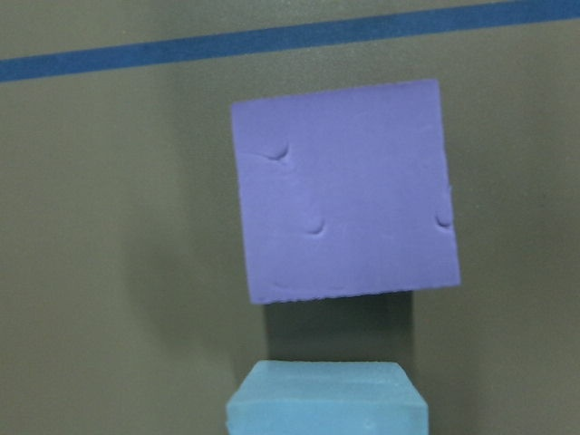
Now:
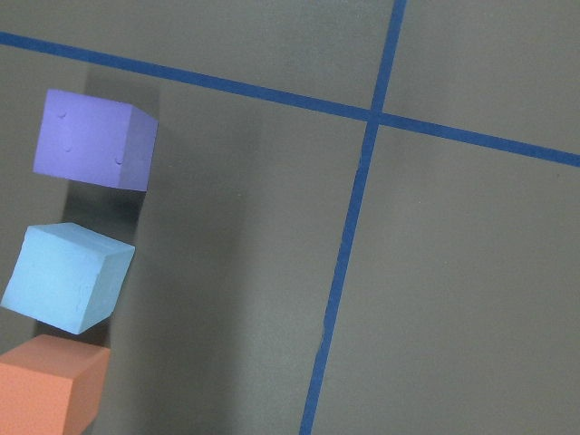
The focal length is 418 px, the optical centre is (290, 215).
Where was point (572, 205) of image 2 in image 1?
out of view
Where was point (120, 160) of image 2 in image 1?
[446, 218]
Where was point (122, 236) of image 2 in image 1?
[390, 361]
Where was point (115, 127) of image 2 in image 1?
[413, 143]
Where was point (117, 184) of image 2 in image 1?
[457, 277]
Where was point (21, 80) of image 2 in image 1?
[122, 126]
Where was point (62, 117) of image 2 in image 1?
[280, 158]
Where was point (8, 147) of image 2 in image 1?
[132, 254]
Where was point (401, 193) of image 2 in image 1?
out of view
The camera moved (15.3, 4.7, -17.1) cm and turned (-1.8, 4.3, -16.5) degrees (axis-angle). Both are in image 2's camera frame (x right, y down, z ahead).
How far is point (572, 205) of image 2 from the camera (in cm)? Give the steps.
Same point in image 1: out of view, so can't triangulate
Depth: about 35.7 cm
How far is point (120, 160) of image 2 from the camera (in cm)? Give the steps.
Same point in image 1: (446, 218)
Lens distortion: small
Without the rotation = (446, 218) rotated by (1.8, -4.3, 16.5) degrees = (406, 244)
Disparity in x = 406 - 120 = 286 px
Pixels from centre = 406 - 290 = 116 px
Depth = (focal length * move right - pixels from centre * move ahead) / disparity = (418 * 15.3 - 116 * (-17.1)) / 286 = (6395.4 - (-1983.6)) / 286 = 8379 / 286 = 29.3 cm
